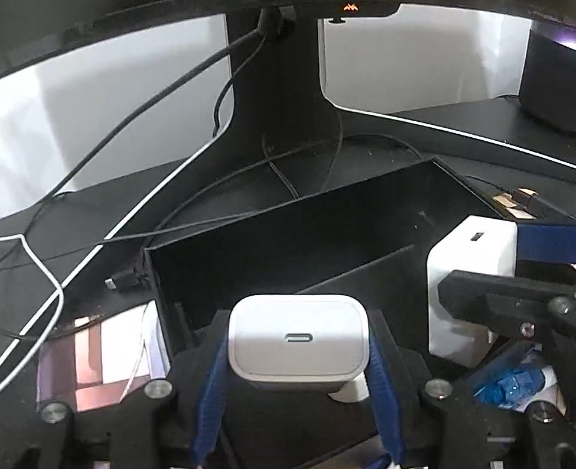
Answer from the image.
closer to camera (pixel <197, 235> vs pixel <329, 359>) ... pixel <329, 359>
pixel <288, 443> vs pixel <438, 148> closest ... pixel <288, 443>
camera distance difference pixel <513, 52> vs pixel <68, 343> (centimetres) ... 39.7
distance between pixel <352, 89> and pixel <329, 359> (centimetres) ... 52.9
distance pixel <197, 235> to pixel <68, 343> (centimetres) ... 13.7
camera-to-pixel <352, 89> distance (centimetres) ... 54.8
